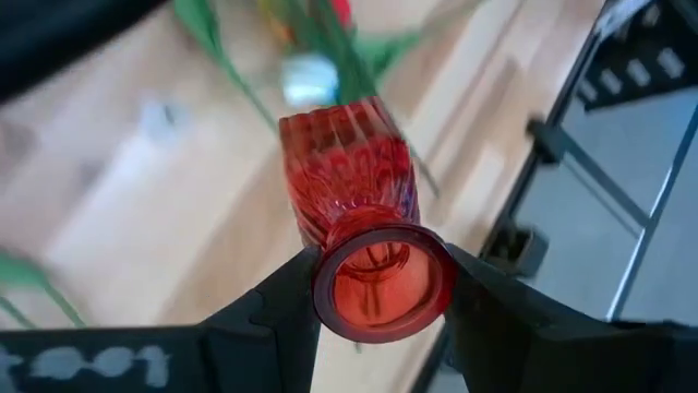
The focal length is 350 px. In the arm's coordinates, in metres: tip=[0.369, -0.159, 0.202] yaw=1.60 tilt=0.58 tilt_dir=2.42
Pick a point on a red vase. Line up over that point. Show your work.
Red vase: pixel (384, 278)
Spot straight below the gripper: (383, 261)
Offset right in the picture ≈ -0.004 m
Offset up in the picture ≈ -0.004 m
Picture right, in the arm's axes = (cos(yaw), sin(yaw)) = (cos(1.60), sin(1.60)) = (-0.029, 1.000)
Picture up, in the arm's axes = (-sin(yaw), cos(yaw)) = (-1.000, -0.029)
Move = offset right × picture right + offset up × picture up = -0.004 × (-0.029, 1.000) + (-0.004) × (-1.000, -0.029) = (0.004, -0.004) m
Goal = tip + move = (0.369, -0.159) + (0.004, -0.004) = (0.373, -0.163) m
Distance to move = √(0.004² + (-0.004)²) = 0.006 m
Lined up to begin with (within 0.02 m)? 0.006 < 0.02, so yes
